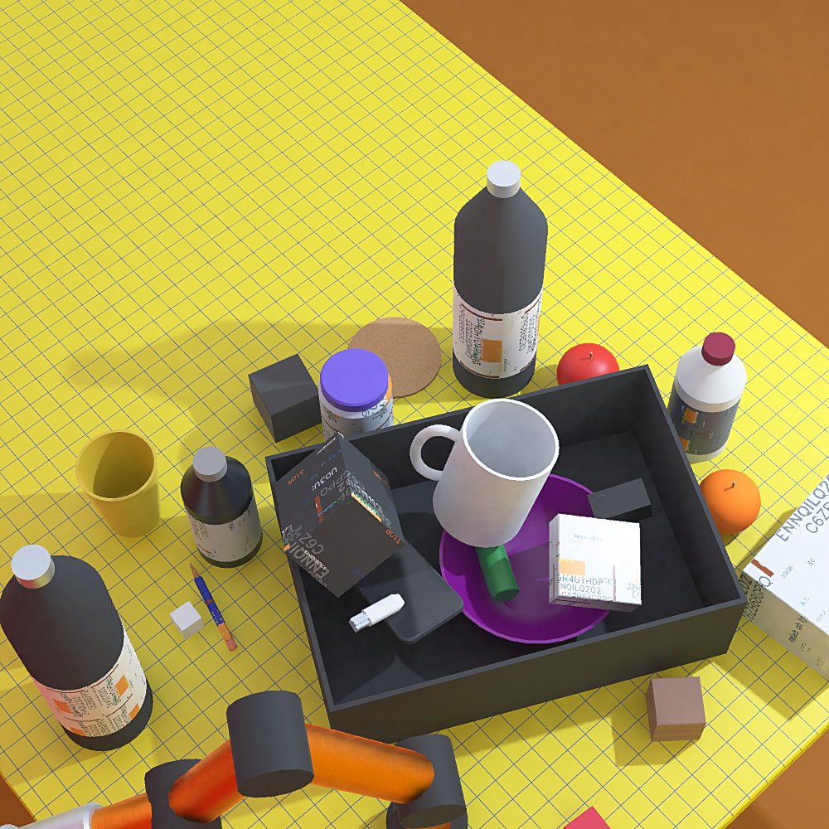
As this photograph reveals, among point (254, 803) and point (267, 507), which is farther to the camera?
point (267, 507)

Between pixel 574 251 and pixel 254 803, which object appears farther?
pixel 574 251

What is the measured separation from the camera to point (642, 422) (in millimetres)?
1545

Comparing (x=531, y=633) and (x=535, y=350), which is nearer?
(x=531, y=633)

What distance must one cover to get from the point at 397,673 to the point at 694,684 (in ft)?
0.905

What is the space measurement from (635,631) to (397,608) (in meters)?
0.217

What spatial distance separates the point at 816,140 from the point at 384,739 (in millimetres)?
1593

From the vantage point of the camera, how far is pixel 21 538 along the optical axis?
5.058 feet

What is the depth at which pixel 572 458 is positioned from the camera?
5.170 feet

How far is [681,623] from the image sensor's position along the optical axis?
4.483 feet

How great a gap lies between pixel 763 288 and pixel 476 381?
1.007 m

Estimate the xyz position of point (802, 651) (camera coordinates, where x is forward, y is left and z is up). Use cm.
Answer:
(144.7, -36.4, -22.2)

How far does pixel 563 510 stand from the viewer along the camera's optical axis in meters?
1.514

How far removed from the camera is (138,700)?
1.395 metres

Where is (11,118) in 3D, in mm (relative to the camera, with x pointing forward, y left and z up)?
(1828, 478, 350)

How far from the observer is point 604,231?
1.729 m

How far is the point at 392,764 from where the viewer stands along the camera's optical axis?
1.195 metres
